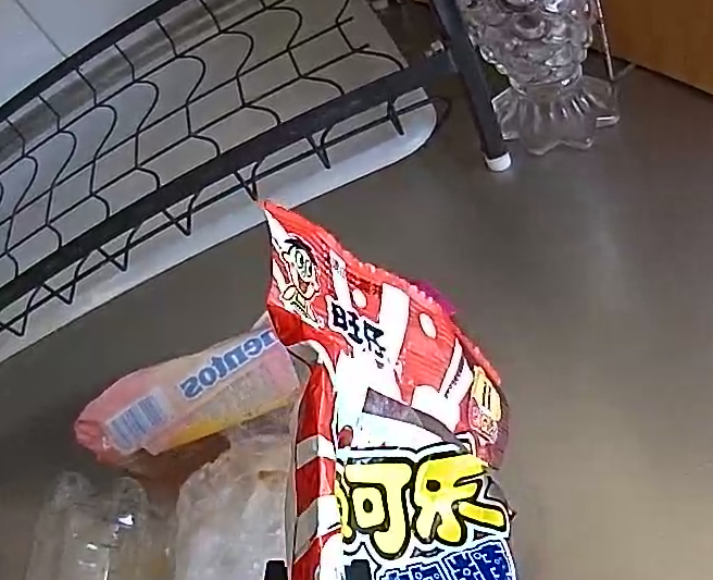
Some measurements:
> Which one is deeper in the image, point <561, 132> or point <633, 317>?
point <561, 132>
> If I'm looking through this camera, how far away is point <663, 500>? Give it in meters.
~0.203 m
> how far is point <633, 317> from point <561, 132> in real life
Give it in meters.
~0.109 m
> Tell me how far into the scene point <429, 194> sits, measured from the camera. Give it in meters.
~0.331 m
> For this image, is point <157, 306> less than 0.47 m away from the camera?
yes
